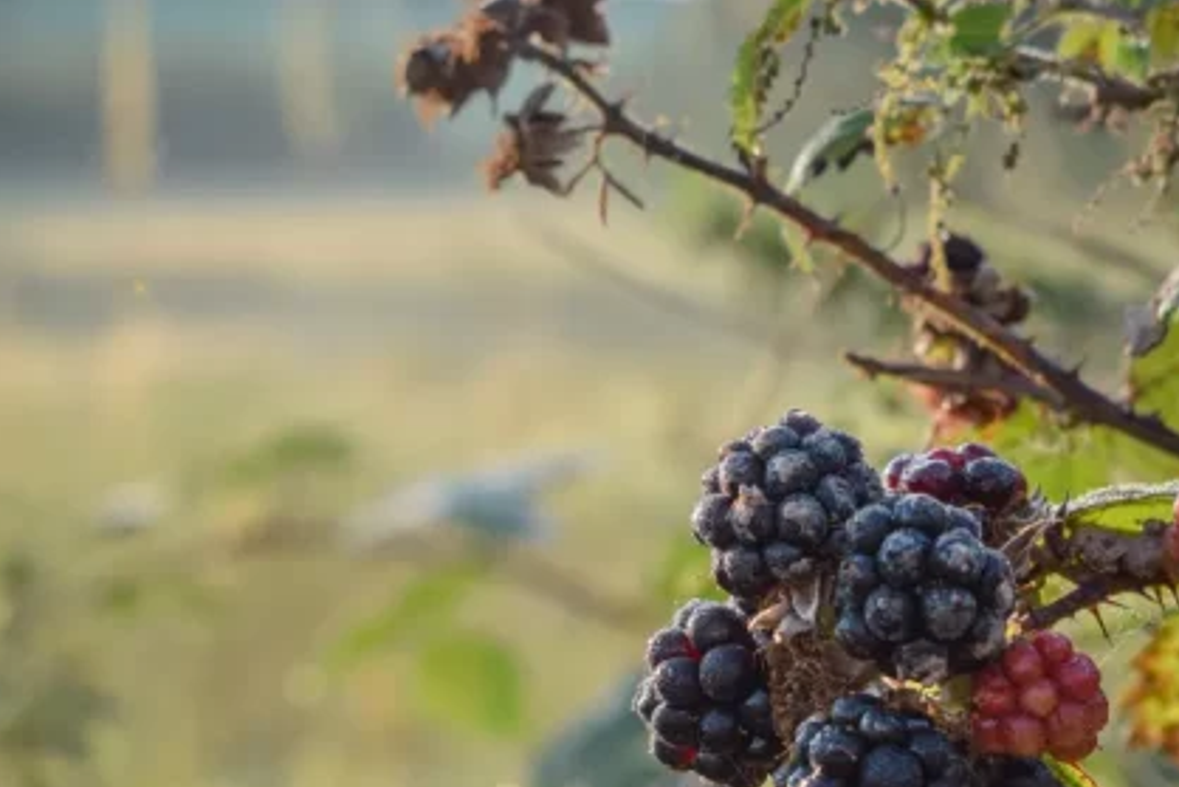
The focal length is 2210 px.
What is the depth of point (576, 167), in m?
0.23
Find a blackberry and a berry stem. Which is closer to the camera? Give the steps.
Blackberry: pixel (779, 506), depth ≈ 19.5 cm
Berry stem: pixel (895, 277), depth ≈ 22.1 cm
Depths: 19.5 < 22.1
Answer: blackberry
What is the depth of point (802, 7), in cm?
22.3
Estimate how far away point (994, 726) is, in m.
0.19
